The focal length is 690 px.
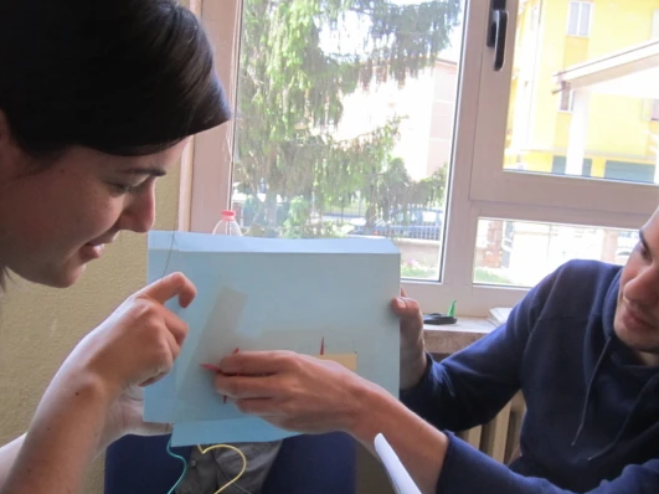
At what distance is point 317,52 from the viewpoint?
1.77m

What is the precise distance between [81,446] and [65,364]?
124mm

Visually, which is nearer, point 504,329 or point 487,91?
point 504,329

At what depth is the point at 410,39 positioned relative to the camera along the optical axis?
1789 millimetres

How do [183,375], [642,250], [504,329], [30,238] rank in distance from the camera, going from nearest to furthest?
[30,238] → [183,375] → [642,250] → [504,329]

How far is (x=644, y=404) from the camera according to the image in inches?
41.0

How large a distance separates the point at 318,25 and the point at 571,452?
1.18 m

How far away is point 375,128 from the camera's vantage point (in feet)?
5.92

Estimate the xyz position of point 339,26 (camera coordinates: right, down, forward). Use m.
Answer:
(0.03, -0.55, 1.76)

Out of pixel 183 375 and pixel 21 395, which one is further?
pixel 21 395

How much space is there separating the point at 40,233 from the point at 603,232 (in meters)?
1.61

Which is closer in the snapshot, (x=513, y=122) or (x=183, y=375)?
(x=183, y=375)

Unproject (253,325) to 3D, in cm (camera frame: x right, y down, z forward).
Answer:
(-10, 10, 89)

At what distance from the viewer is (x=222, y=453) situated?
4.87 ft

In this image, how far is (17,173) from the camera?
2.18 ft

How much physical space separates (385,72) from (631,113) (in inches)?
27.0

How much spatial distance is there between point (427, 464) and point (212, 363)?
303mm

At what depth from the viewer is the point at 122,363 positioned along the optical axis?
73 cm

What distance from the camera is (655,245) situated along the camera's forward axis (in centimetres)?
104

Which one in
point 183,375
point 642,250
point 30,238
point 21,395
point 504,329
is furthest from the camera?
point 21,395

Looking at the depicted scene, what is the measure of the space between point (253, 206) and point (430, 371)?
2.50 ft

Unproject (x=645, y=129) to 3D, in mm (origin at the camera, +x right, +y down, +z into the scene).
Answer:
(871, -323, 1879)

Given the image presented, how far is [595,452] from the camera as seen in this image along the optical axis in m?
1.08
